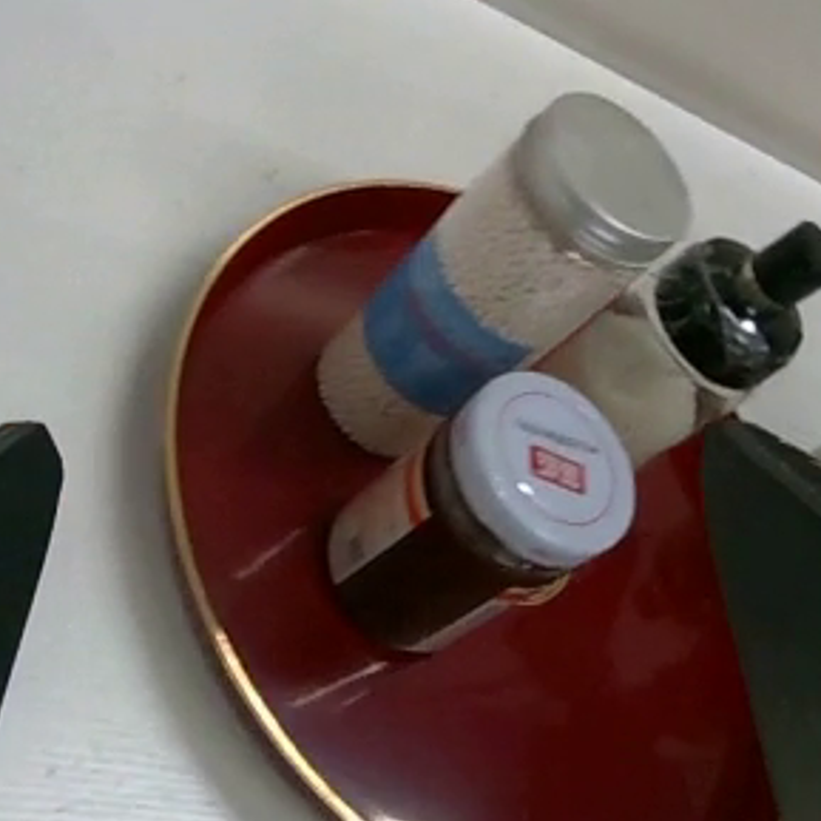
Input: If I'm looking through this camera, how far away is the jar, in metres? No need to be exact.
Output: Approximately 0.32 meters
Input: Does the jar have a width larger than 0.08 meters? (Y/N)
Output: N
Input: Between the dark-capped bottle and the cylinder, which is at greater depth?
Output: The dark-capped bottle
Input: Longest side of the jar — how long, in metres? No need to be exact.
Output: Approximately 0.11 meters
